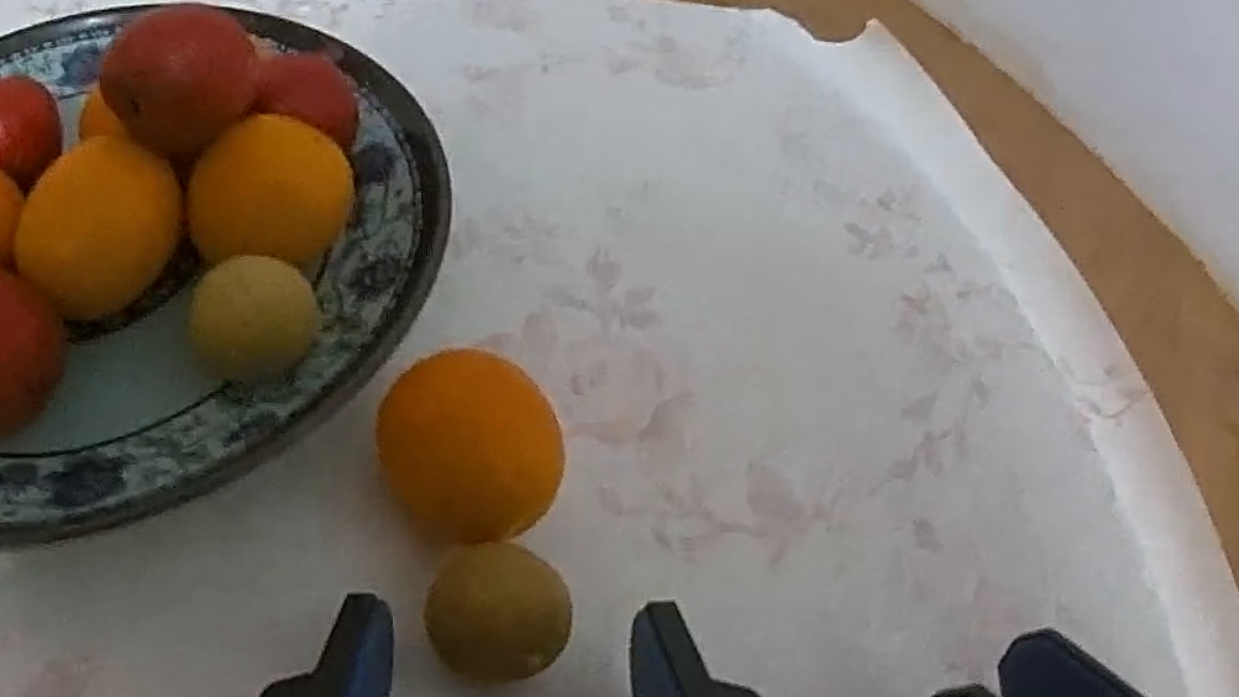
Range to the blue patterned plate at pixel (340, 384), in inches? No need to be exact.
5 in
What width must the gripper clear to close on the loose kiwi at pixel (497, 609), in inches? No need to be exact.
1 in
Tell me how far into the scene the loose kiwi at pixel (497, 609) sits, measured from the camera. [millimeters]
116 mm
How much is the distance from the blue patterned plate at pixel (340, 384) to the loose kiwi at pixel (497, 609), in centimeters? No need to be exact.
5 cm
